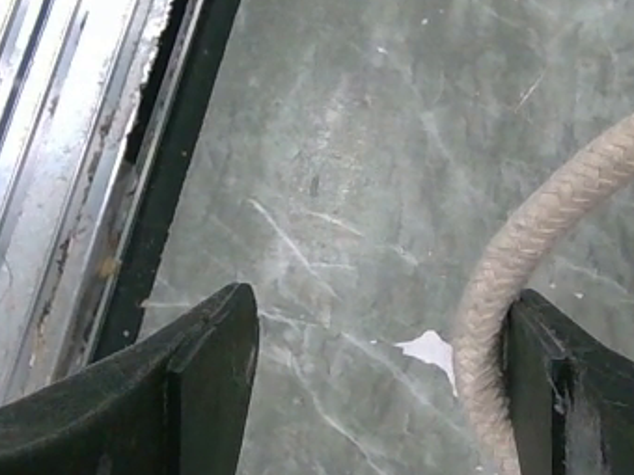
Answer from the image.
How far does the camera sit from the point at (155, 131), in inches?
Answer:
I'd say 12.6 inches.
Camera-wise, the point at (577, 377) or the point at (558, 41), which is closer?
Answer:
Should be the point at (577, 377).
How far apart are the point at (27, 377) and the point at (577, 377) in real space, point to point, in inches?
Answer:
My estimate is 10.6 inches.
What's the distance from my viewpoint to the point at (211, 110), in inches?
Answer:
The point at (211, 110) sits about 12.1 inches away.
